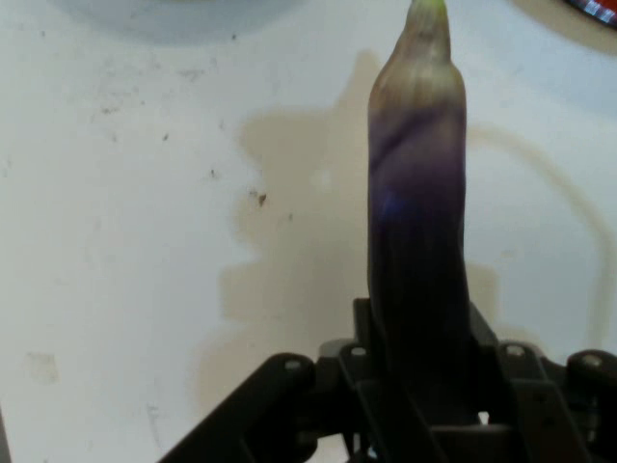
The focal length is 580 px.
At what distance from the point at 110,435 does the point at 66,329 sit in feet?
0.250

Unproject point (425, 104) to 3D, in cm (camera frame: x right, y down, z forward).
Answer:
(3.0, -3.2, 15.0)

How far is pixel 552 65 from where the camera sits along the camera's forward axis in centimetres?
28.3

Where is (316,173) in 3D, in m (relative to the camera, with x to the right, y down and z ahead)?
(0.004, -0.031, 0.317)

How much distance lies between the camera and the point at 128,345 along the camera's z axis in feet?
1.197

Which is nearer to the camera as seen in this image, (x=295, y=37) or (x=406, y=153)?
(x=406, y=153)

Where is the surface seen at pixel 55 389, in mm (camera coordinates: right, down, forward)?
(-165, 103, 383)

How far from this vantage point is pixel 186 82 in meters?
0.319

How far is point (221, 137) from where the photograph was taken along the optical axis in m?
0.322

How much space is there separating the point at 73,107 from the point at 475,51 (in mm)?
221

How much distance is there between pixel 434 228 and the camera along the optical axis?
0.148 meters

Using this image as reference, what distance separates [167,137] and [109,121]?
0.035m

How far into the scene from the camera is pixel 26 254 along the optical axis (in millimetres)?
363

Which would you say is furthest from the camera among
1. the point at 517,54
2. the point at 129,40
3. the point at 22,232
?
the point at 22,232

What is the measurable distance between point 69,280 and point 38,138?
87 millimetres

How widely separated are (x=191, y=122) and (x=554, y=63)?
0.619 feet

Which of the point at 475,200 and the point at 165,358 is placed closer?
the point at 475,200

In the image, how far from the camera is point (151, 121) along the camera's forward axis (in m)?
0.328

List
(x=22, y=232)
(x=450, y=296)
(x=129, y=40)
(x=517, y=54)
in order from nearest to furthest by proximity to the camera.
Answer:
(x=450, y=296) → (x=517, y=54) → (x=129, y=40) → (x=22, y=232)

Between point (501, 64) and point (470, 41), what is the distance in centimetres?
1.9

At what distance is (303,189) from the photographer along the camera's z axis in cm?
32.1

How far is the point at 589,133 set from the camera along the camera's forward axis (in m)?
0.287

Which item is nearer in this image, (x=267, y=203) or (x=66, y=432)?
(x=267, y=203)
